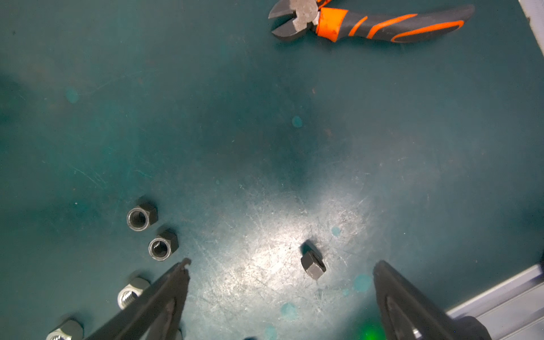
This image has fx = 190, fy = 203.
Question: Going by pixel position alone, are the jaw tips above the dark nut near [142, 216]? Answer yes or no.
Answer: No

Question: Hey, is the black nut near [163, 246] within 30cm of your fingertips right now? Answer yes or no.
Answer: Yes

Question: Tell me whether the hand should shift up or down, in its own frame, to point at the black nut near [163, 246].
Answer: Down

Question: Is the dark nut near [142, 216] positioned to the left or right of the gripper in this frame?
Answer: Left

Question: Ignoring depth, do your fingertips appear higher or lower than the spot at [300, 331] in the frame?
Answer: Higher

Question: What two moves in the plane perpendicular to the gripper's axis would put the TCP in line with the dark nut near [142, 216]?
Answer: Left: 13.1cm; down: 3.7cm

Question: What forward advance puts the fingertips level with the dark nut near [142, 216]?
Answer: 8.3cm

